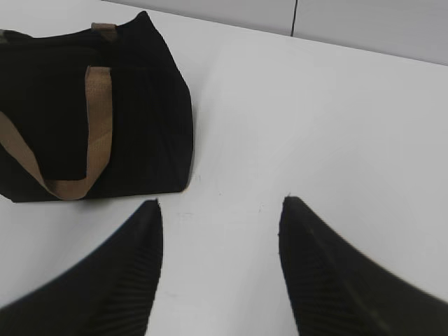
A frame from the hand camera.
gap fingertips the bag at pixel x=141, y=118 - 277 millimeters
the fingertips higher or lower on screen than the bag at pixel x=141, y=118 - lower
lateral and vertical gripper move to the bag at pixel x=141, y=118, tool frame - 84 millimeters to the left / 45 millimeters down
